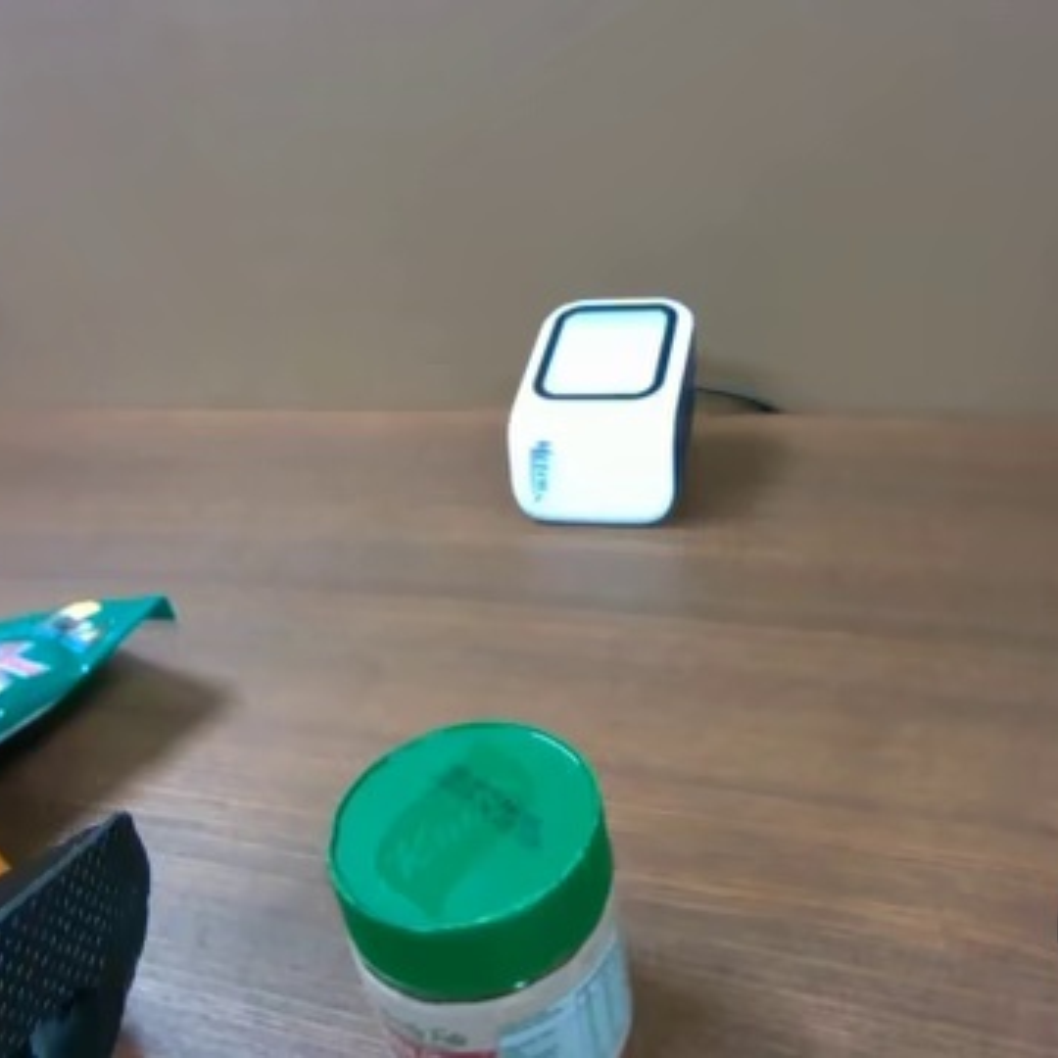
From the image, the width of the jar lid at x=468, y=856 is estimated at 6 cm.
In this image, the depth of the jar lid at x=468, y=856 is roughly 21 cm.
